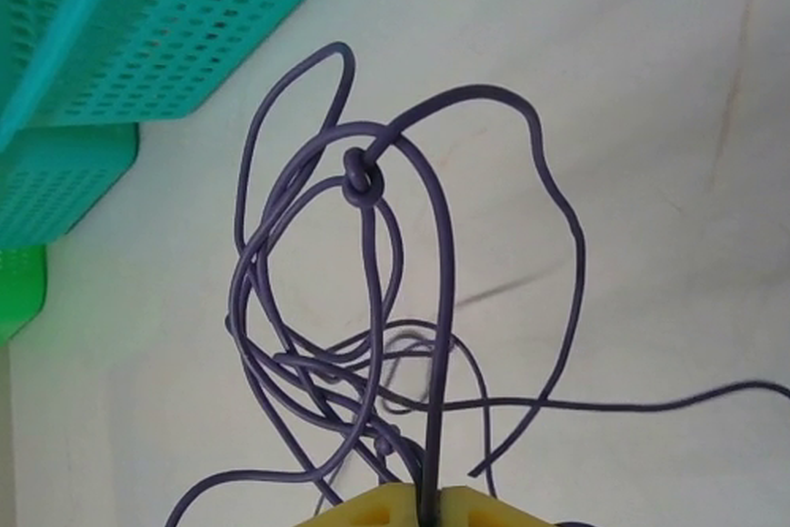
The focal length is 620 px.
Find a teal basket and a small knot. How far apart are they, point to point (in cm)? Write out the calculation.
Teal basket: pixel (73, 27), depth ≈ 24.2 cm
Small knot: pixel (361, 176), depth ≈ 10.2 cm
Gap in the image plane ≈ 15.4 cm
Depth gap = 24.2 − 10.2 = 14.0 cm
Distance = √(gap in the image plane² + depth gap²) = √(15.4² + 14.0²) = 20.8 cm
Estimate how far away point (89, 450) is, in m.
0.513
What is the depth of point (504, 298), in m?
0.217
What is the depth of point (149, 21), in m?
0.275
